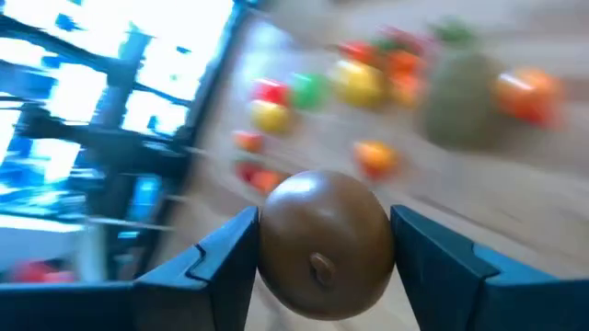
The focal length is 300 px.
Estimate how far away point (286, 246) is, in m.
0.090
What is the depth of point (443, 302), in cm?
7.1
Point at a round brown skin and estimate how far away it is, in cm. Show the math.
Position in the image: (326, 233)
Opposite edges: (260, 245), (393, 245)
Apparent span = 393 - 260 = 133 px
Real span: about 4.2 cm
Distance from the camera = focal length * real span / apparent span = 300 * 4.2 / 133 = 9.5 cm
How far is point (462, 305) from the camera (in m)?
0.065
